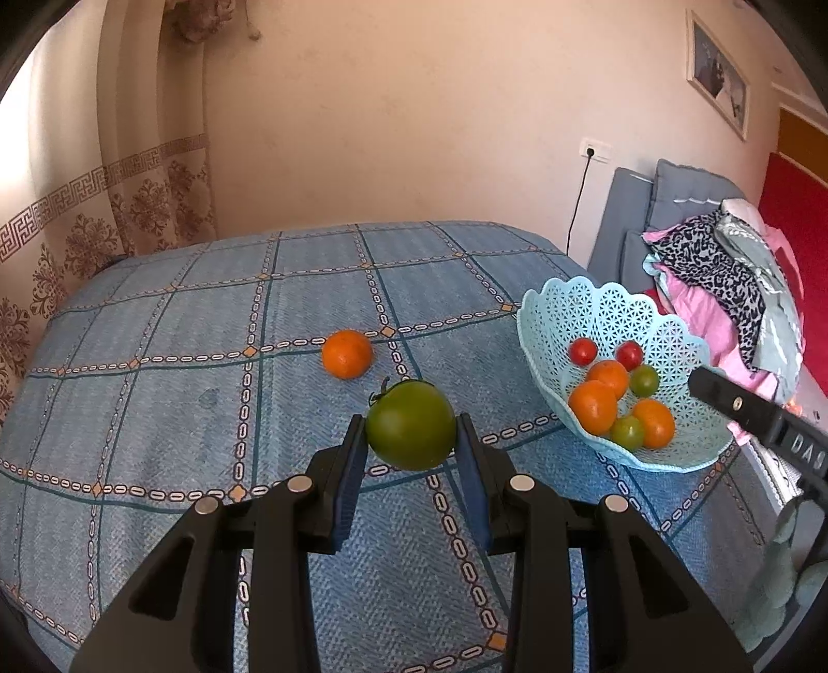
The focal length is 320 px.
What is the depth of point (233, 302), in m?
0.30
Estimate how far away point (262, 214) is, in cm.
98.4
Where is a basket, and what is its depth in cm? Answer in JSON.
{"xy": [570, 309], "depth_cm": 28.6}
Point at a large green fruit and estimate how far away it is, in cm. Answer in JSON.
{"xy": [409, 424], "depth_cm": 10.8}
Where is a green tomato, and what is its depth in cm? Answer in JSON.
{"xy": [627, 430], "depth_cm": 17.8}
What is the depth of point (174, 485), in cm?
15.3
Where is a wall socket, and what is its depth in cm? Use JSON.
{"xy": [602, 155], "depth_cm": 107.5}
